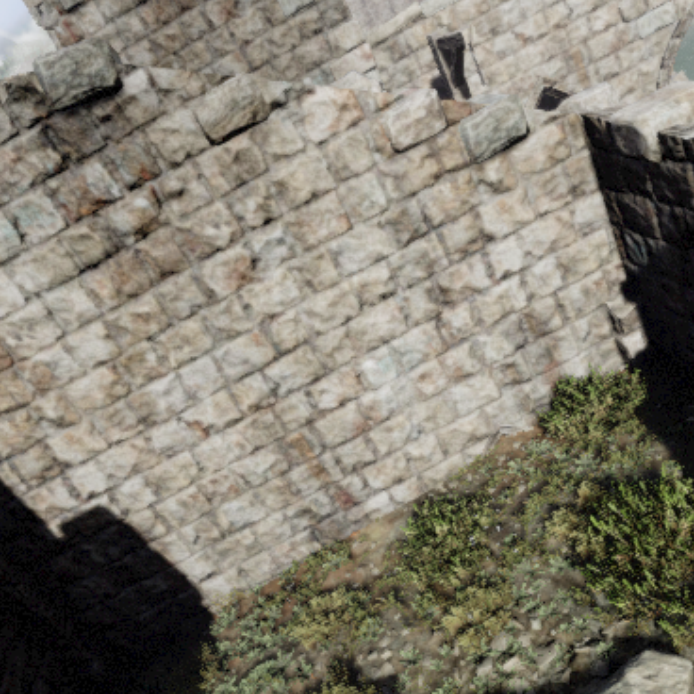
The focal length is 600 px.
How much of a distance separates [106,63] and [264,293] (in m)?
2.71

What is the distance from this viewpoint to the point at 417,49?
37.2 ft

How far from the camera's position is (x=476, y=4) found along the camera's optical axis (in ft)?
36.3

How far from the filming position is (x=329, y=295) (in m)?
6.97

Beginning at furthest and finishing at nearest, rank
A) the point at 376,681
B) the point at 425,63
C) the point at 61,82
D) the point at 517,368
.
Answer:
the point at 425,63 → the point at 517,368 → the point at 376,681 → the point at 61,82

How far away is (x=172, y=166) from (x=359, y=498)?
186 inches

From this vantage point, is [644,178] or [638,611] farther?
[644,178]

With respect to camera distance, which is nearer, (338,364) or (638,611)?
(638,611)

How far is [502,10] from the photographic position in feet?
36.5

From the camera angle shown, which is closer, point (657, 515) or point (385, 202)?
point (657, 515)

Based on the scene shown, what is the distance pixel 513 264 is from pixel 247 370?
134 inches

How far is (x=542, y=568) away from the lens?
622cm

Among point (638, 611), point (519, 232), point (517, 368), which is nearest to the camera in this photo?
point (638, 611)

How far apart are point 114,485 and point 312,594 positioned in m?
2.83

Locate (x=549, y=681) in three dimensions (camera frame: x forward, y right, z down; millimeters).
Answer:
(5238, 1771, 2932)

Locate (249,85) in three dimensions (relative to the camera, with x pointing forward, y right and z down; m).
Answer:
(6.04, -0.97, -2.59)

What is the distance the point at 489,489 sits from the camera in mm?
7523

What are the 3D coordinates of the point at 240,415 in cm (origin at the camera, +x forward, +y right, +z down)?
(729, -130, 84)

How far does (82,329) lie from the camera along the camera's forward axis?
6.63m

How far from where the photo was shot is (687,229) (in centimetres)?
590

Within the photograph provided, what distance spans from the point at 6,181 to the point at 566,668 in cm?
699

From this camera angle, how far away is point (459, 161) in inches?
265

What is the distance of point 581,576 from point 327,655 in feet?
9.65
